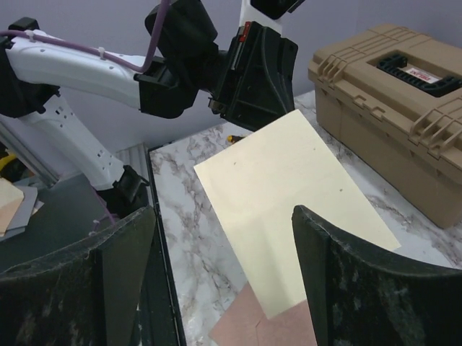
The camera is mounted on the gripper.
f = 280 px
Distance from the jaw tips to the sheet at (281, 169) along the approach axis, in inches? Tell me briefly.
The approach-axis offset between the TCP and the sheet at (281, 169) is 3.1 in.
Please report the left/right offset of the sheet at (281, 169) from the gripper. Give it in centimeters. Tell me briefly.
Measured sideways from the fingers, the position of the sheet at (281, 169) is 4.7 cm right.
